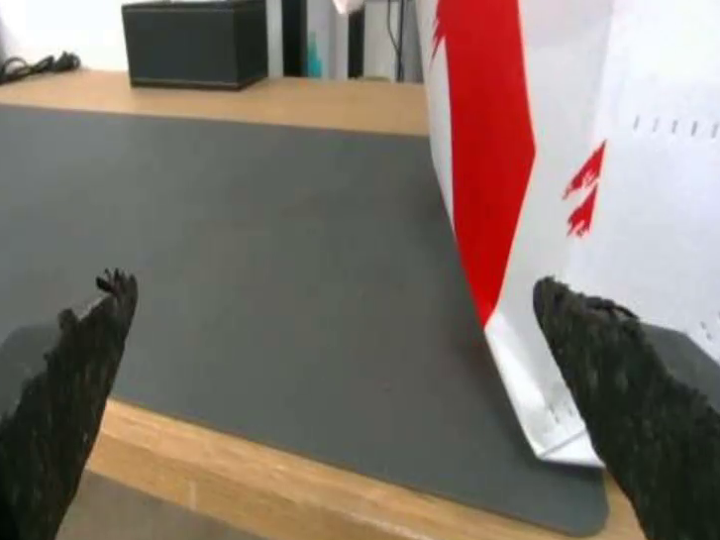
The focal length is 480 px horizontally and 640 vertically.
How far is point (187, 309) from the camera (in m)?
0.296
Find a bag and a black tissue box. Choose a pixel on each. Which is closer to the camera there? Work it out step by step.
Bag: at (597, 64), depth ≈ 15.4 cm
Black tissue box: at (184, 45), depth ≈ 74.6 cm
Depths: 15.4 < 74.6
Closer: bag
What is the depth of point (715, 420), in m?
0.077
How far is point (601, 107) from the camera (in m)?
0.156
